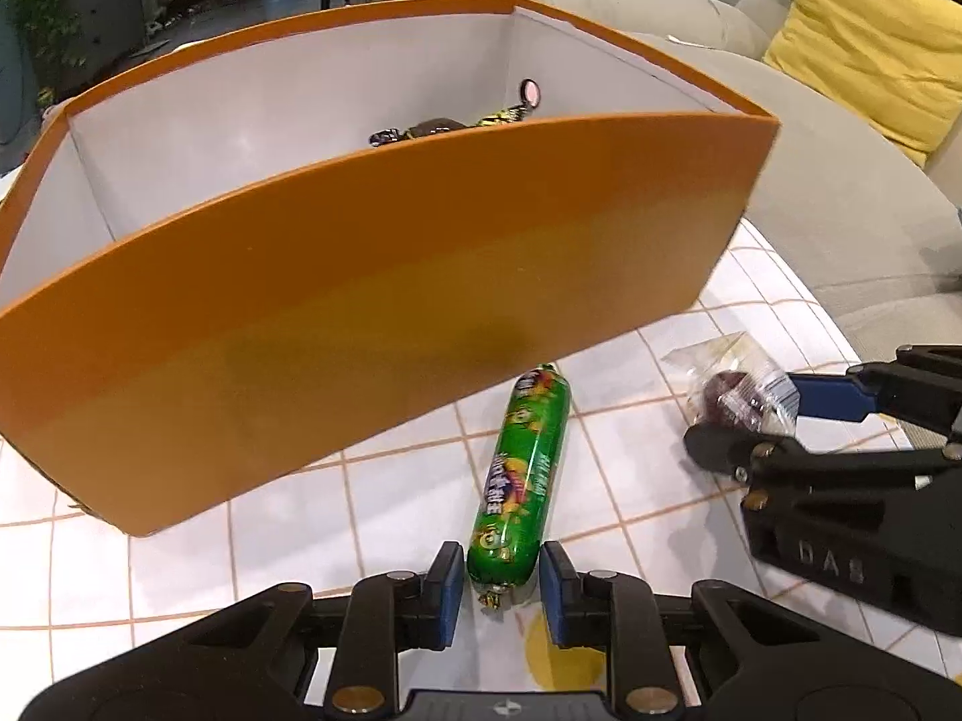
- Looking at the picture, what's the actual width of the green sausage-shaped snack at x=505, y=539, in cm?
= 2.1
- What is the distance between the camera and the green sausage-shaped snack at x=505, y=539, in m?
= 0.148
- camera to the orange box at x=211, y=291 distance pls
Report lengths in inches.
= 3.9
